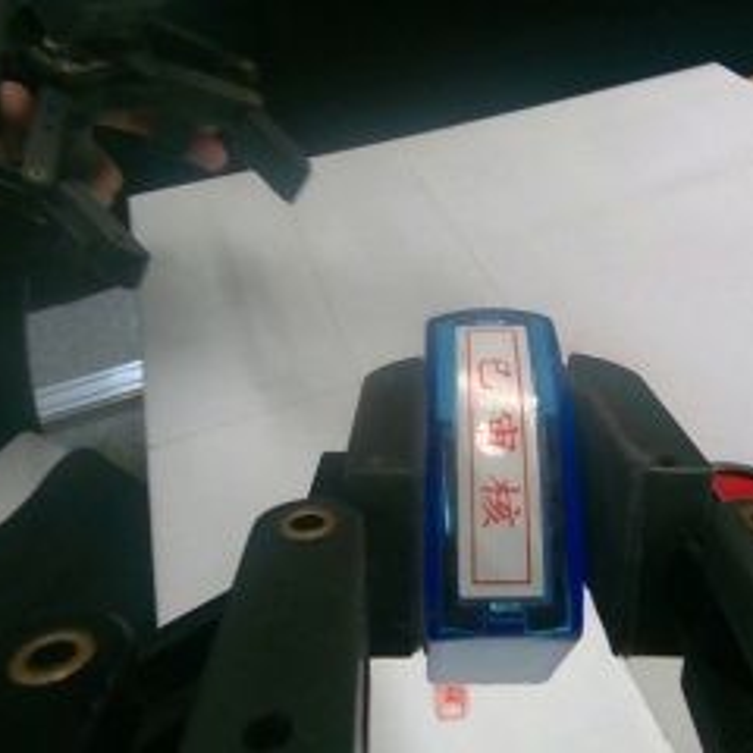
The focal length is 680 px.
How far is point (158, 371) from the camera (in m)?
0.37
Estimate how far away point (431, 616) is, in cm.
8.1
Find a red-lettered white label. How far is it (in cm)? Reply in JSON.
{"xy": [497, 400], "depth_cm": 9.2}
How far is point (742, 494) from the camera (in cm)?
26.5
